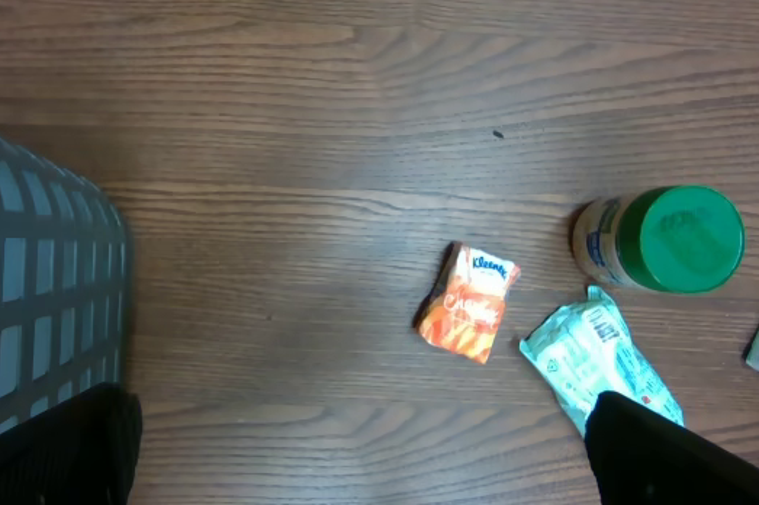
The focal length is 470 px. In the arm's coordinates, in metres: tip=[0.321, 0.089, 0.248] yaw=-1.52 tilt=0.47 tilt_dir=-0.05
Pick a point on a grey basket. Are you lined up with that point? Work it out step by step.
Grey basket: at (15, 244)
Where the gripper would land: (341, 295)
Error right in the picture ≈ -0.136 m
Error up in the picture ≈ 0.034 m
Picture right, in the arm's axes = (cos(yaw), sin(yaw)) = (cos(-1.52), sin(-1.52)) = (0.051, -0.999)
Picture up, in the arm's axes = (-sin(yaw), cos(yaw)) = (0.999, 0.051)
Move = error right · picture right + error up · picture up = -0.136 · (0.051, -0.999) + 0.034 · (0.999, 0.051) = (0.027, 0.138) m
Target = tip + move = (0.321, 0.089) + (0.027, 0.138) = (0.348, 0.227) m
Distance to move = √(0.027² + 0.138²) = 0.141 m
Lined up (within 0.02 m)? 0.141 ≥ 0.02, so no
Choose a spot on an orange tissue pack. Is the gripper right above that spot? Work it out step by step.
Orange tissue pack: at (463, 306)
Where the gripper would land: (341, 295)
Error right in the picture ≈ 0.084 m
Error up in the picture ≈ -0.005 m
Picture right, in the arm's axes = (cos(yaw), sin(yaw)) = (cos(-1.52), sin(-1.52)) = (0.051, -0.999)
Picture up, in the arm's axes = (-sin(yaw), cos(yaw)) = (0.999, 0.051)
Move = error right · picture right + error up · picture up = 0.084 · (0.051, -0.999) + (-0.005) · (0.999, 0.051) = (-0.001, -0.084) m
Target = tip + move = (0.321, 0.089) + (-0.001, -0.084) = (0.320, 0.005) m
Distance to move = √((-0.001)² + (-0.084)²) = 0.084 m
Lined up (within 0.02 m)? 0.084 ≥ 0.02, so no
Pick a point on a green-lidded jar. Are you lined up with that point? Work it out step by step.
Green-lidded jar: at (659, 237)
Where the gripper would land: (341, 295)
Error right in the picture ≈ 0.186 m
Error up in the picture ≈ 0.043 m
Picture right, in the arm's axes = (cos(yaw), sin(yaw)) = (cos(-1.52), sin(-1.52)) = (0.051, -0.999)
Picture up, in the arm's axes = (-sin(yaw), cos(yaw)) = (0.999, 0.051)
Move = error right · picture right + error up · picture up = 0.186 · (0.051, -0.999) + 0.043 · (0.999, 0.051) = (0.052, -0.184) m
Target = tip + move = (0.321, 0.089) + (0.052, -0.184) = (0.373, -0.095) m
Distance to move = √(0.052² + (-0.184)²) = 0.191 m
Lined up (within 0.02 m)? 0.191 ≥ 0.02, so no
